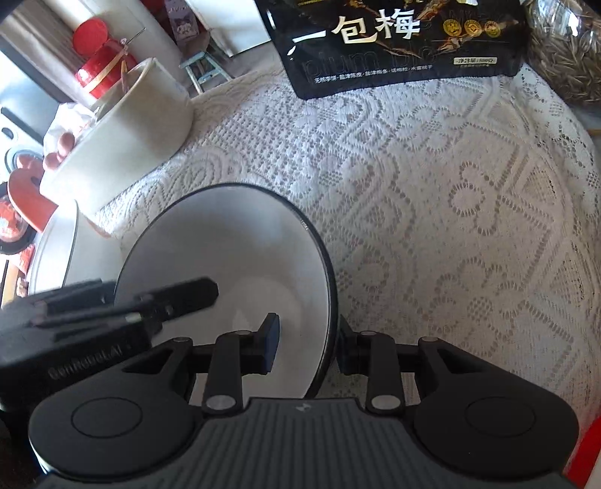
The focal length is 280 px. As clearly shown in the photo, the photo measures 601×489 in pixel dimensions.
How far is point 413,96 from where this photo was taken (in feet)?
0.696

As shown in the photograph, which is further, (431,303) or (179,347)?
(431,303)

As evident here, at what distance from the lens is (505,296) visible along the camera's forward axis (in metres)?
0.137

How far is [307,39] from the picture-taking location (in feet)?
0.640

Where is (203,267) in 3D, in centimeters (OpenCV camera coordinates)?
(-6.1, 0.8, 16.3)

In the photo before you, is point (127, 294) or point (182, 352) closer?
point (182, 352)

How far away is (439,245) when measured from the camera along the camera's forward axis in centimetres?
16.4

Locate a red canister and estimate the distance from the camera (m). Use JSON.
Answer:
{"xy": [101, 60], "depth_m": 0.708}

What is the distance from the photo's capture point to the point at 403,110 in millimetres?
210

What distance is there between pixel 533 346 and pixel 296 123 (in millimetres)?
262

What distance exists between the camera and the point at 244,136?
26.6cm

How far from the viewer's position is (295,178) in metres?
0.221

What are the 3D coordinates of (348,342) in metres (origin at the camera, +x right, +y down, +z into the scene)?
(0.016, 0.032, 0.095)

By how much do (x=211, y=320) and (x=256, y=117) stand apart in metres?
0.215

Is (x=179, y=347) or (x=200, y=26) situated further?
(x=200, y=26)

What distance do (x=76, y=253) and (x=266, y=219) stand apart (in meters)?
0.187

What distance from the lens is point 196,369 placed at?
0.083m

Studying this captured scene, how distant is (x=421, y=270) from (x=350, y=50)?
195mm
